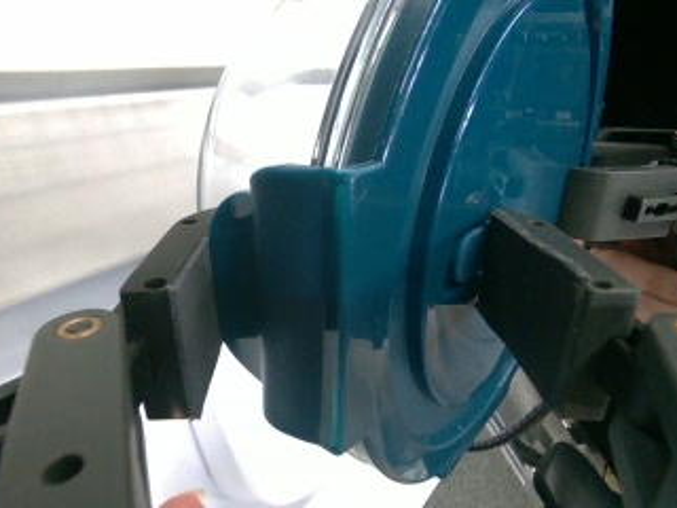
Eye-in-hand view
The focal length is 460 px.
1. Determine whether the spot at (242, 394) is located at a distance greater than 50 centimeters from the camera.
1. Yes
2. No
2
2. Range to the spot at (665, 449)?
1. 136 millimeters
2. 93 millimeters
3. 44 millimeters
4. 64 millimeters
4
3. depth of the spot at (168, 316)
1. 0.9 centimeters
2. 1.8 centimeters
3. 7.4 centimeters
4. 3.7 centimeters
3
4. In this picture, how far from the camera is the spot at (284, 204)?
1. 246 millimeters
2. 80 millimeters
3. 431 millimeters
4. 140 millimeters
2
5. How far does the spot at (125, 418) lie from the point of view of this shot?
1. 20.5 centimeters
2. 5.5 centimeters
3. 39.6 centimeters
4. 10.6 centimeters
2
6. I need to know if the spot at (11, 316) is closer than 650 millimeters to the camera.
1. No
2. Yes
2
